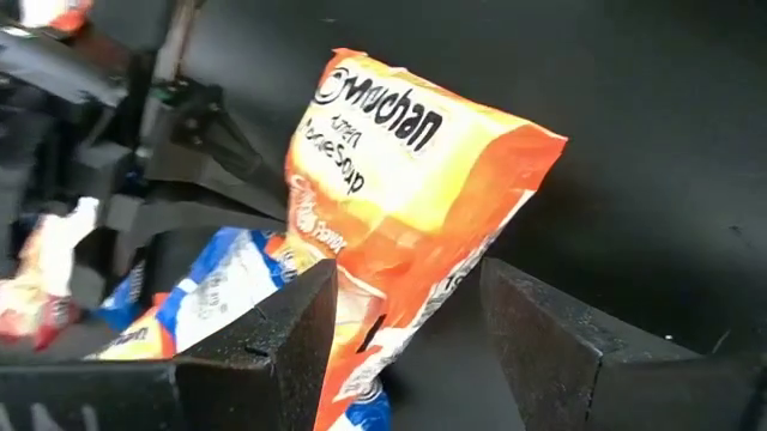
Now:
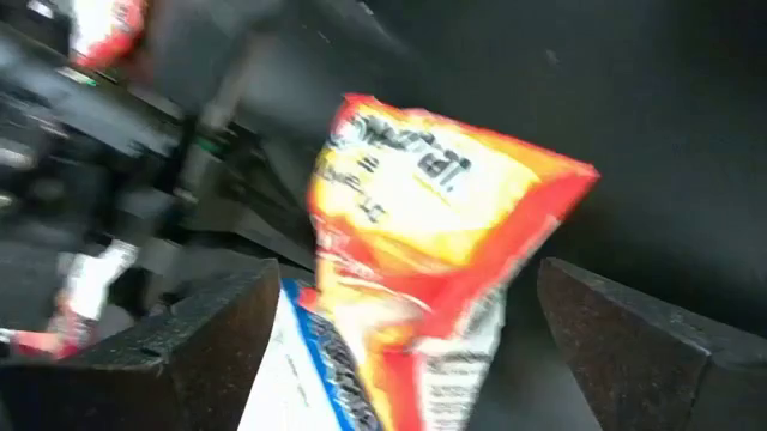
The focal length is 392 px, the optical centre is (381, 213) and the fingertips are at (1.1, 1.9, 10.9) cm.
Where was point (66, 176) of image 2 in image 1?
[11, 123]
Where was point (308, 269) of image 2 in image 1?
[276, 219]
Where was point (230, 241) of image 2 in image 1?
[192, 192]
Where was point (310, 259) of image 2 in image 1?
[280, 211]
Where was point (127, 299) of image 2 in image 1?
[93, 258]
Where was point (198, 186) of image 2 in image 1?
[153, 135]
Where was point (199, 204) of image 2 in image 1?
[156, 154]
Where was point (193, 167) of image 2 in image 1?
[147, 117]
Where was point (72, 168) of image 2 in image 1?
[17, 115]
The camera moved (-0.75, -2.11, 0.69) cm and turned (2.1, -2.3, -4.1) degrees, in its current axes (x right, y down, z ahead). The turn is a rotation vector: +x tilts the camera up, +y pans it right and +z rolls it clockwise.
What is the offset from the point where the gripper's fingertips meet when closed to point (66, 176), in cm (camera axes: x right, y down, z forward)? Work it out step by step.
Match in image 1: (11, 123)
Lens distortion: small
With the camera's turn undone = (11, 123) rotated by (-2.1, 2.3, 4.1) degrees = (49, 116)
Parallax in y = 116 - 176 = -60 px
Pixels from centre = 116 - 213 = -97 px
Depth = (focal length * move down - pixels from centre * move ahead) / parallax = (392 * (-2.11) - (-97) * 0.69) / (-60) = (-827.12 - (-66.93)) / (-60) = -760.19 / (-60) = 12.7 cm
Right of the camera ~ -10.4 cm
Down from the camera ~ -1.2 cm
Offset = (right, down, depth) - fingertips = (-10.4, -1.2, 12.7) - (1.1, 1.9, 10.9) = (-11.5, -3.1, 1.8) cm
Between the fingers? no
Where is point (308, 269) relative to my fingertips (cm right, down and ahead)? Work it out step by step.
Match in image 1: (276, 219)
Lens distortion: small
With the camera's turn undone = (276, 219) rotated by (-2.1, 2.3, 4.1) degrees = (292, 226)
Parallax in y = 226 - 269 = -43 px
Pixels from centre = 226 - 213 = 13 px
Depth = (focal length * move down - pixels from centre * move ahead) / parallax = (392 * (-2.11) - 13 * 0.69) / (-43) = (-827.12 - 8.97) / (-43) = -836.09 / (-43) = 19.4 cm
Right of the camera = (x - centre x) * depth / focal length = (308 - 381) * 19.4 / 392 = -3.6 cm
Down from the camera = (y - centre y) * depth / focal length = (269 - 213) * 19.4 / 392 = 2.8 cm
Offset = (right, down, depth) - fingertips = (-3.6, 2.8, 19.4) - (1.1, 1.9, 10.9) = (-4.7, 0.9, 8.5) cm
Between the fingers? no
